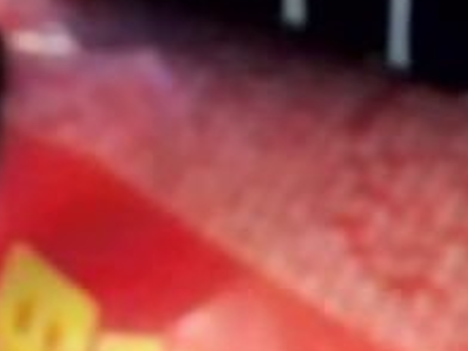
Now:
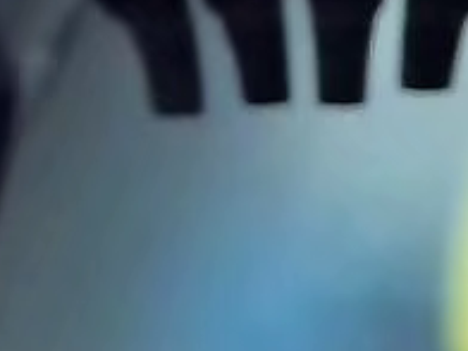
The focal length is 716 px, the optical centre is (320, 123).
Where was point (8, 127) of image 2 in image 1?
on the gripper
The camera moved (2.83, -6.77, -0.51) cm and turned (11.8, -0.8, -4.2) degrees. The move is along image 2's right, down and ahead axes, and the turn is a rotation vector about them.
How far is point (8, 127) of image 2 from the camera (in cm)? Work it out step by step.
Same point in image 1: it moves with the camera, so can't triangulate
Depth ~ 8.2 cm
